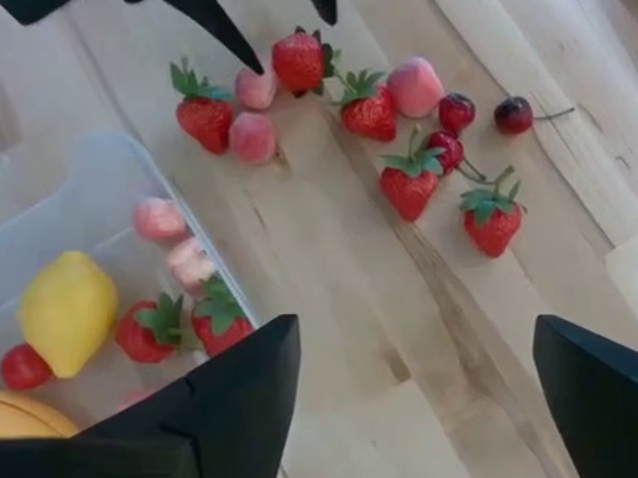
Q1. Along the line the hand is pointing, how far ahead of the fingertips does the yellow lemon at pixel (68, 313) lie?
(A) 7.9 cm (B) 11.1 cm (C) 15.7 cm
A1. B

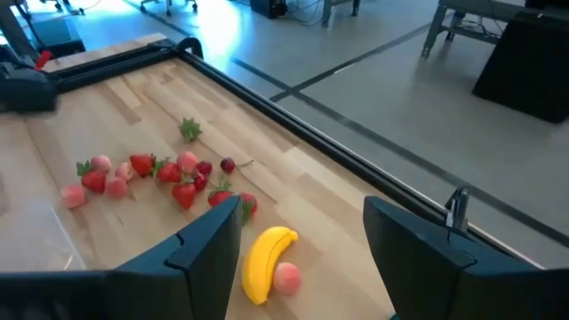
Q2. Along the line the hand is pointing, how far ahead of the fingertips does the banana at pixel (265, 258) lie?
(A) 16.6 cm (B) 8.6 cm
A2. A

